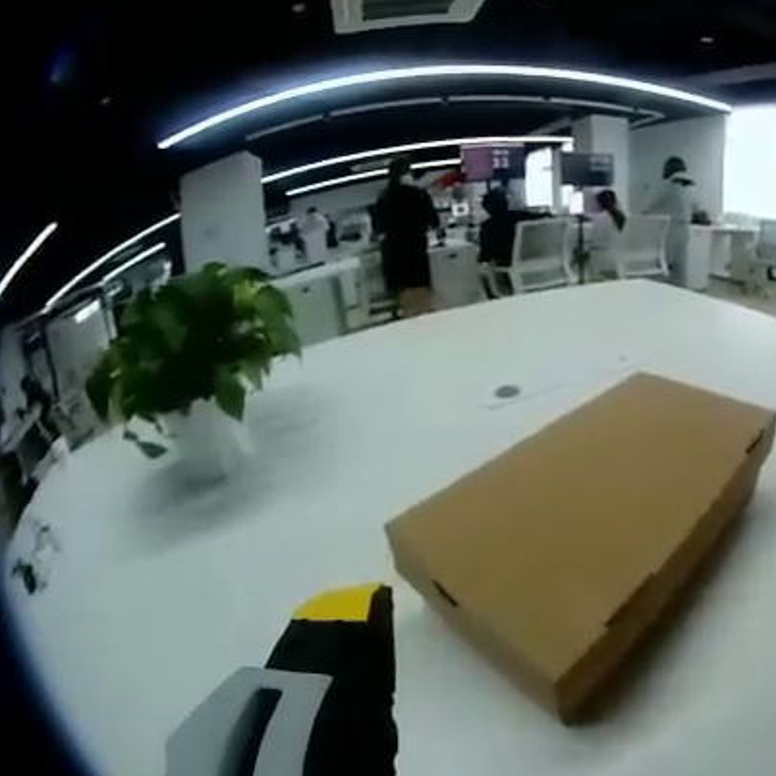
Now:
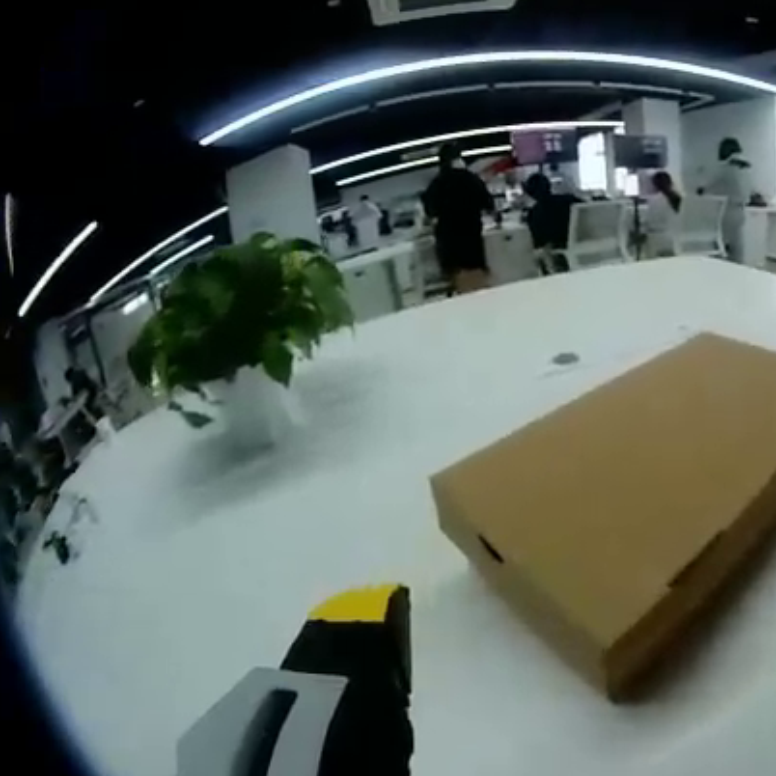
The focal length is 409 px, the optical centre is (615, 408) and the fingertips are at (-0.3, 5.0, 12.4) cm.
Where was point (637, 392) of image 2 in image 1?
[578, 435]
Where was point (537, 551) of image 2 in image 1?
[488, 593]
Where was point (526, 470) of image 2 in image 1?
[474, 517]
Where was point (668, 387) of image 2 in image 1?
[605, 431]
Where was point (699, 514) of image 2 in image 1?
[634, 555]
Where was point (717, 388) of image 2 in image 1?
[651, 432]
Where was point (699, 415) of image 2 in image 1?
[633, 461]
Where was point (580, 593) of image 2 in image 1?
[528, 634]
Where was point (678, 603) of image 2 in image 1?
[615, 640]
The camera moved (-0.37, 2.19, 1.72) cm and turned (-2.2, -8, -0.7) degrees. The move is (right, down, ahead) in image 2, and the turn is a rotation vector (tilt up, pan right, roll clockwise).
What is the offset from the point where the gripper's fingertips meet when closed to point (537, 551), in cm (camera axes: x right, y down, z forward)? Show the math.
Match in image 1: (488, 593)
Lens distortion: too large to triangulate
Depth ≈ 18.0 cm
Right of the camera ≈ -3.6 cm
Down from the camera ≈ 6.7 cm
From the fingertips = (right, down, depth) − fingertips = (-3.6, 6.7, 18.0) − (-0.3, 5.0, 12.4) = (-3.3, 1.7, 5.6) cm
Between the fingers? no
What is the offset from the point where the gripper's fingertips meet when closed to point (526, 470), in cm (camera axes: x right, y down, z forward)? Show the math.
Match in image 1: (474, 517)
Lens distortion: too large to triangulate
Depth ≈ 23.3 cm
Right of the camera = (x − centre x) × depth ÷ focal length = (526 − 615) × 23.3 ÷ 409 = -5.1 cm
Down from the camera = (y − centre y) × depth ÷ focal length = (470 − 408) × 23.3 ÷ 409 = 3.5 cm
From the fingertips = (right, down, depth) − fingertips = (-5.1, 3.5, 23.3) − (-0.3, 5.0, 12.4) = (-4.8, -1.5, 10.9) cm
Between the fingers? no
